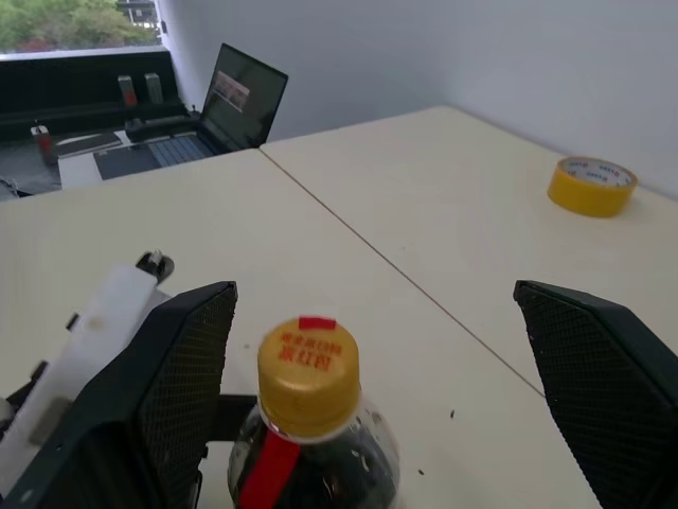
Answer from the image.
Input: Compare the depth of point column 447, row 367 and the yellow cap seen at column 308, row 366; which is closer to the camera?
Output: The yellow cap seen at column 308, row 366.
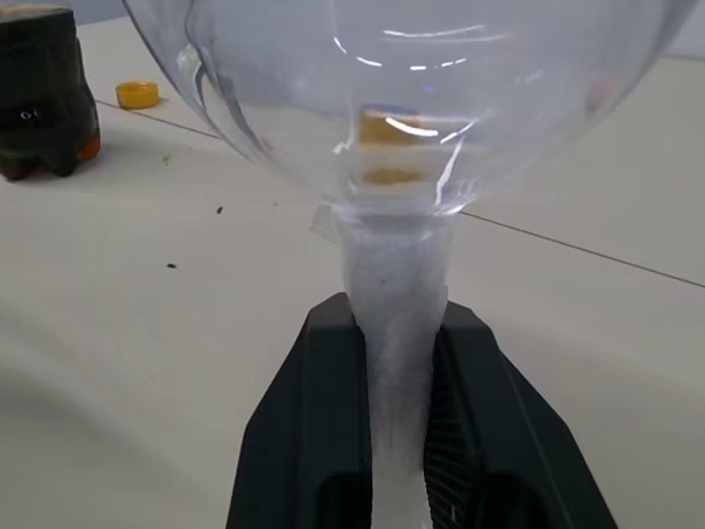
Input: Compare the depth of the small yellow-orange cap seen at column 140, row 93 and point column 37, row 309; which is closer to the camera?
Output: Point column 37, row 309.
